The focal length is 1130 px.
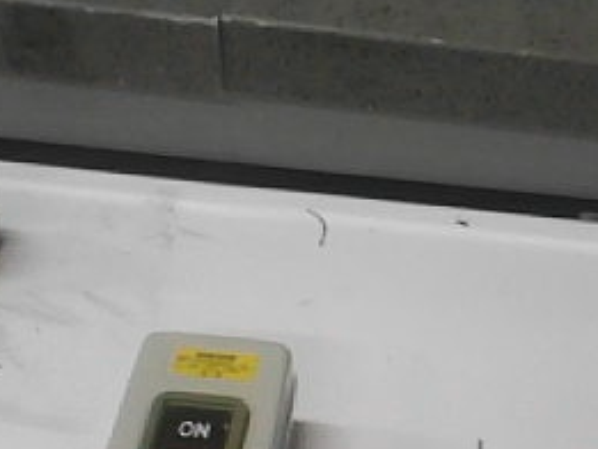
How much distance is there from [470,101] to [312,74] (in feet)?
0.24

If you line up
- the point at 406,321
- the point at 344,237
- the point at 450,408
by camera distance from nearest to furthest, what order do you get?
1. the point at 450,408
2. the point at 406,321
3. the point at 344,237

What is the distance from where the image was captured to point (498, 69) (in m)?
0.50

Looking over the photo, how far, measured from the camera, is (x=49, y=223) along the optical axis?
0.55 metres

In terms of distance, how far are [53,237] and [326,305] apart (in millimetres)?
132

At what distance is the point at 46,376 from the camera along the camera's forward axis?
47.3cm

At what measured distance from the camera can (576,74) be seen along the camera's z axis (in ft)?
1.61

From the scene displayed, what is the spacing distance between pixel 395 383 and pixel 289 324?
0.186 ft

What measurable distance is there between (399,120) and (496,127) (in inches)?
1.85

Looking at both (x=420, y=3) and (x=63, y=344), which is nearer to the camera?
(x=63, y=344)

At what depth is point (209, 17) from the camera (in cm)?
50.7

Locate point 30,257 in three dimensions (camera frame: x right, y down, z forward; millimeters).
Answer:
(-120, 16, 527)

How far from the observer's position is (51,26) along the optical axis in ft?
1.70

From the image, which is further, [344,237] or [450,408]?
[344,237]

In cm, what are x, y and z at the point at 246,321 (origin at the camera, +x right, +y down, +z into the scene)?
(-2.3, 4.3, 49.8)

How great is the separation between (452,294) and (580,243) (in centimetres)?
7.5

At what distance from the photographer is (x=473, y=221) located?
21.66 inches

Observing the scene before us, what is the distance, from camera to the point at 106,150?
0.59m

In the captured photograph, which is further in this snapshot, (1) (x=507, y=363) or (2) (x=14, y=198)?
(2) (x=14, y=198)

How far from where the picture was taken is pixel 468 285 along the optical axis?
517mm

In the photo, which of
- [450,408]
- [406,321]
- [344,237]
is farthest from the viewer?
[344,237]

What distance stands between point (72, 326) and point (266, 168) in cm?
14.2

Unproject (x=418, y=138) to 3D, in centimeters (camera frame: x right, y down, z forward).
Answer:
(5.7, -4.2, 54.5)
